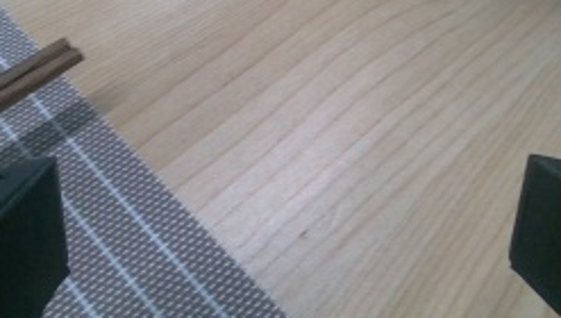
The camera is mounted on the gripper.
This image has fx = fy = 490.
How far is the surface at <543, 260> from me, looking through this camera? Round it.

4 inches

depth of the surface at <541, 64>
Round it.

7 inches

what depth is the surface at <157, 194> at
Round it.

6 inches

What is the true 3D distance from the surface at <305, 198> to the surface at <157, 194>? Round it.

2 inches

What's the z-distance of the surface at <294, 210> from the camera? Round it.

6 inches

Checking: how far is the surface at <475, 271> from my camera right now? Round it.

6 inches

Compute the norm of the vector from the surface at <543, 260> to the surface at <294, 210>. Round it.

3 inches

Tell me how far into the scene the surface at <305, 198> sits, measured from the camera. Round it.

6 inches

